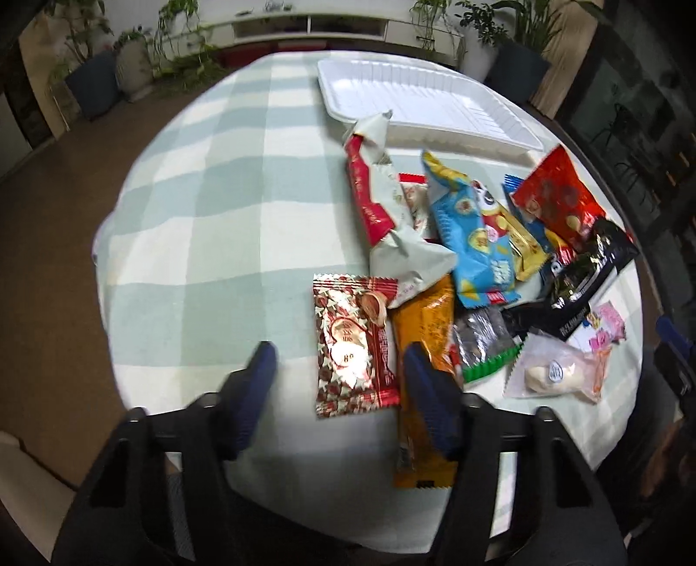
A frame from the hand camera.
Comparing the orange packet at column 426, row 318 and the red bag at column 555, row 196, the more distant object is the red bag.
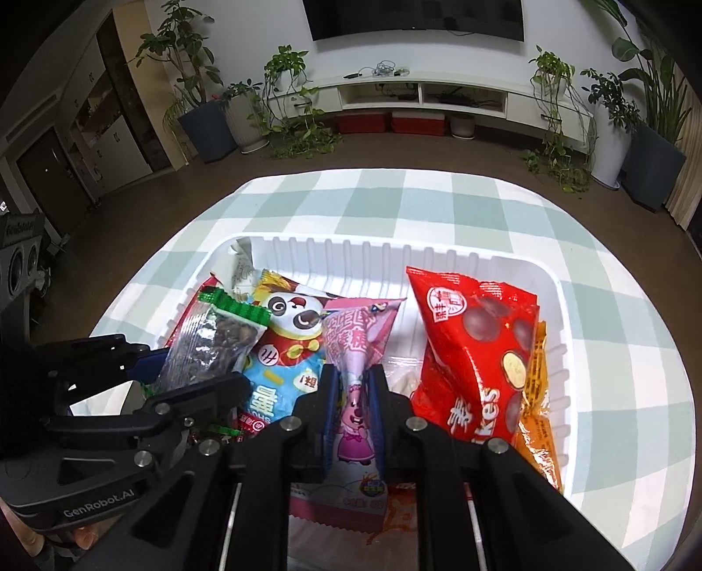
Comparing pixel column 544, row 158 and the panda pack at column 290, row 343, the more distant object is pixel column 544, row 158.
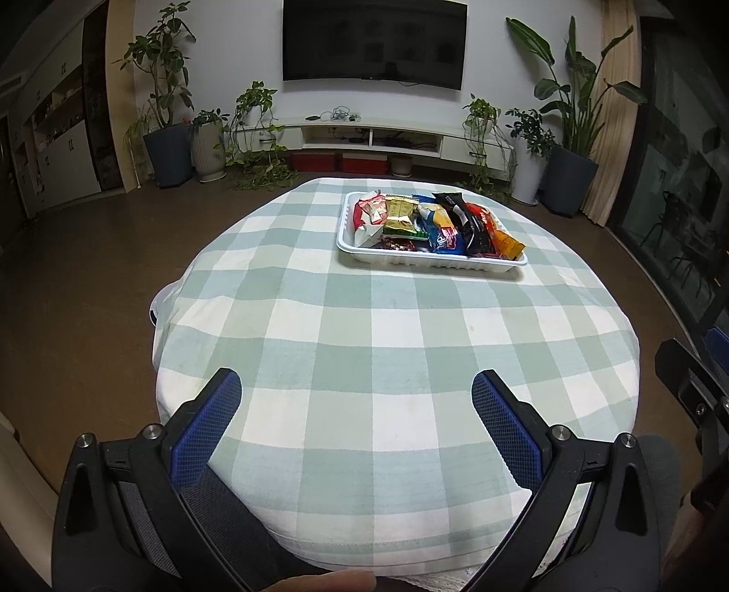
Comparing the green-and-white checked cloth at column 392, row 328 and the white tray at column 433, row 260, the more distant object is the white tray.
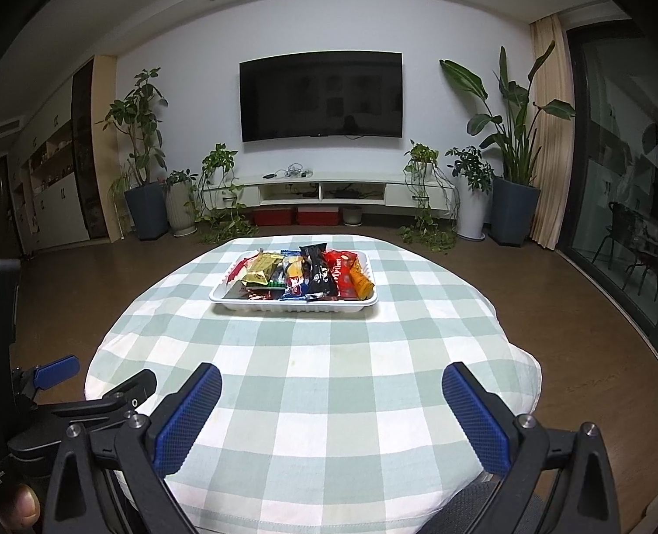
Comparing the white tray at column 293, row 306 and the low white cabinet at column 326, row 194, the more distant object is the low white cabinet.
